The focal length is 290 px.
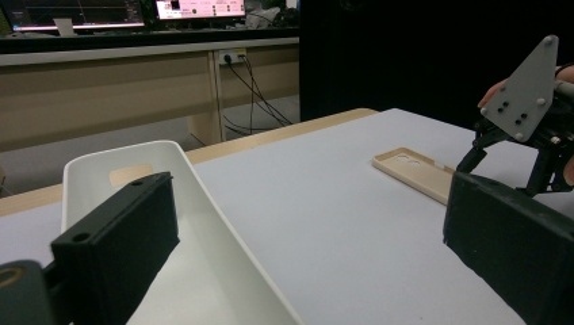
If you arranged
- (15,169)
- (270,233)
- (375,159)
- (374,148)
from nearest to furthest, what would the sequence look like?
1. (270,233)
2. (375,159)
3. (374,148)
4. (15,169)

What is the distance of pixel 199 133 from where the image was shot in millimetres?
2066

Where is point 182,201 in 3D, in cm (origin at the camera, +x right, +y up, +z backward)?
(-11.9, -4.4, -33.4)

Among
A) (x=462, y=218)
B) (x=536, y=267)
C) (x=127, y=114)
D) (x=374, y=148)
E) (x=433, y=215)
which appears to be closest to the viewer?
(x=536, y=267)

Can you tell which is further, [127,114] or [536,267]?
[127,114]

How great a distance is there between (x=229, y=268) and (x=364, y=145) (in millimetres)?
383

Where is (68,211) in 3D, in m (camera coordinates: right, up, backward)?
(-0.156, -0.035, -0.209)

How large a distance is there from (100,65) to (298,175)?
52.81 inches

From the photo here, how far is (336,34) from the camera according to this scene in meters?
1.403

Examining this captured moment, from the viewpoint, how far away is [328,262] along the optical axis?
287 millimetres

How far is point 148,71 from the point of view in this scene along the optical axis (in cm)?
146.2

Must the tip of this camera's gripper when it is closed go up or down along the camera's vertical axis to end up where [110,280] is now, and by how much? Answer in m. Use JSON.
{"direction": "down", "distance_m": 0.018}

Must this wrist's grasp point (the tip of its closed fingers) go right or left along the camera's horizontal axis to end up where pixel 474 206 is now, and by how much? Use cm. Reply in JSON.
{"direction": "right", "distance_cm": 4.2}

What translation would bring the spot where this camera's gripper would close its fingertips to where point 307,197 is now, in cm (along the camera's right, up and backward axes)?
(1.9, -3.8, -27.4)

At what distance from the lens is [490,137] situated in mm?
343

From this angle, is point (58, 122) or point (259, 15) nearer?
point (58, 122)

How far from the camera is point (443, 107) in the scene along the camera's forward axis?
110.6 centimetres

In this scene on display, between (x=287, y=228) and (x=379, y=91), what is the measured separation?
3.826 feet

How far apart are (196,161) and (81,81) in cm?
118.3

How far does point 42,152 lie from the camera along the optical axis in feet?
6.521

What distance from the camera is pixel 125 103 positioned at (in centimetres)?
146.2

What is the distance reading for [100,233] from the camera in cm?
6.1

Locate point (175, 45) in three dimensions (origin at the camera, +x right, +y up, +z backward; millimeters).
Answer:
(-397, 419, -1044)

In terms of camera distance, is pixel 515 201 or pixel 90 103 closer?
pixel 515 201

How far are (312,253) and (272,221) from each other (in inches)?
2.57

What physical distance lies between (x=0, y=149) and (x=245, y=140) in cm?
133.1

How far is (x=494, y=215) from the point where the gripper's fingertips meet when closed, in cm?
5.9
